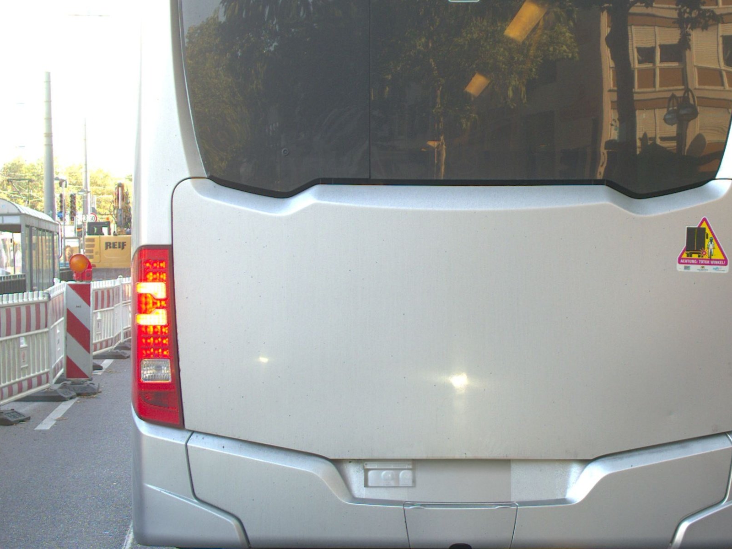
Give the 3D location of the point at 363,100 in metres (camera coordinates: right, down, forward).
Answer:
(-0.01, -0.63, 5.76)

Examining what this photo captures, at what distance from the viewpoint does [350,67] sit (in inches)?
227

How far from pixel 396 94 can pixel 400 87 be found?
3 centimetres

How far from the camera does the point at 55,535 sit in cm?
844

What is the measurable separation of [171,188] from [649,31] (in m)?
1.85

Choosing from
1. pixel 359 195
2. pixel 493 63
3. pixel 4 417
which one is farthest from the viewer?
pixel 4 417

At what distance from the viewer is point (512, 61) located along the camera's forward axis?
226 inches

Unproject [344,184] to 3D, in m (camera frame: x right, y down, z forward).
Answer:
(-0.08, -0.33, 5.78)

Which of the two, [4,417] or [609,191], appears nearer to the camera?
[609,191]

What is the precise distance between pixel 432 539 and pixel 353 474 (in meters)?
0.37

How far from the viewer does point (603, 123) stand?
5778 millimetres

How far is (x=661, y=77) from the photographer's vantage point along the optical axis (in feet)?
18.9

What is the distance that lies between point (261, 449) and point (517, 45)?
1748 mm

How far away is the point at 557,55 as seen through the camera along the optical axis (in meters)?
5.75

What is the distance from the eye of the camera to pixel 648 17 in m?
5.80

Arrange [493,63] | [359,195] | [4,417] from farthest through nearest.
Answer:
[4,417]
[359,195]
[493,63]

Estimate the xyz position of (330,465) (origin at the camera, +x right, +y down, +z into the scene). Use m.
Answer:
(-0.13, 0.70, 5.81)

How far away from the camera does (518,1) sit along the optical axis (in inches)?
226

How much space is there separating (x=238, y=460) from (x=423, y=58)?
1.63 metres

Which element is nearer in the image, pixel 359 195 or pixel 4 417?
pixel 359 195

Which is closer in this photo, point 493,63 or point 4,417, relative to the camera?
point 493,63

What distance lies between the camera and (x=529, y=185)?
5782mm

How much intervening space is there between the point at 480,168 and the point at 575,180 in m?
0.35
